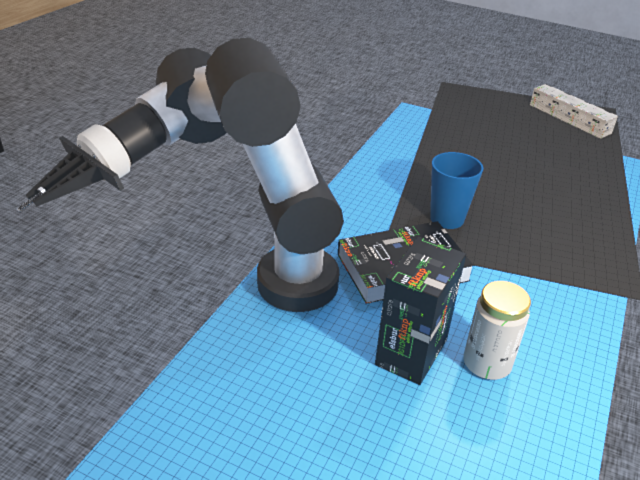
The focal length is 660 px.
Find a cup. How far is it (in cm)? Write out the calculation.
Position in the image: (451, 189)
Edges: (454, 228), (458, 153)
Size in pixels = √((458 - 454)² + (228 - 153)²) = 75 px
Real size ≈ 12.6 cm
Distance = focal length · real size / size in pixels = 660 · 12.6 / 75 = 110.9 cm
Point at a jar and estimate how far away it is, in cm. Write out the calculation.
Position in the image: (497, 329)
Edges: (482, 377), (510, 282)
Size in pixels = √((510 - 482)² + (377 - 282)²) = 99 px
Real size ≈ 12.9 cm
Distance = focal length · real size / size in pixels = 660 · 12.9 / 99 = 86.0 cm
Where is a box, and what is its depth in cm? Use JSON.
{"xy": [418, 309], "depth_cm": 76.2}
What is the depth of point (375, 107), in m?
2.799
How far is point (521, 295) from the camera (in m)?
0.792
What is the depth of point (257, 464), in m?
0.733
